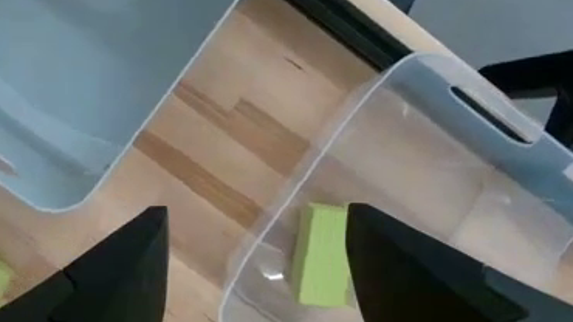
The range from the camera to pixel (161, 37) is 33cm.
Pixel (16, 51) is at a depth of 32cm.
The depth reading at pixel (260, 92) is 35cm.
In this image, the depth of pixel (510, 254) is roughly 39cm.
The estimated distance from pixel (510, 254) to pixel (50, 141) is 34cm.
